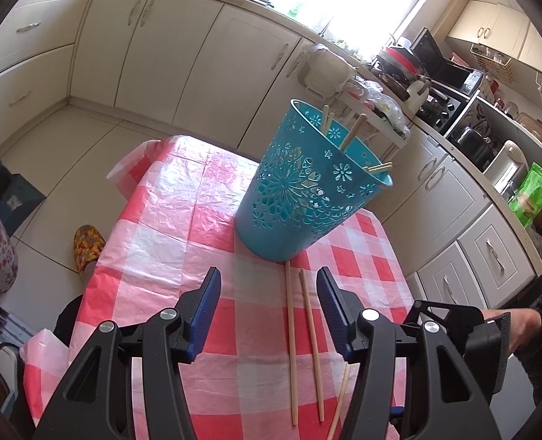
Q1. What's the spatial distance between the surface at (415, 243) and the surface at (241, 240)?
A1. 86.9 centimeters

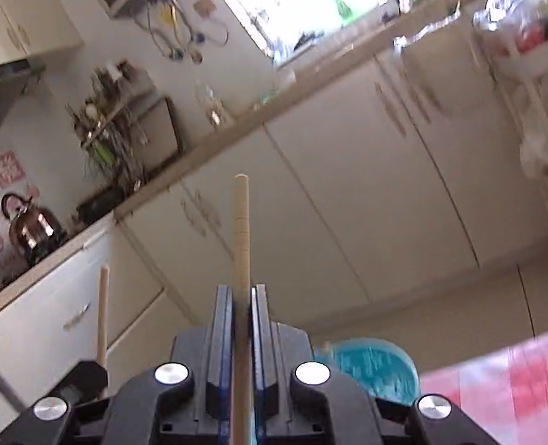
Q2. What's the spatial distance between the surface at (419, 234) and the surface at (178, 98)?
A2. 121.8 centimeters

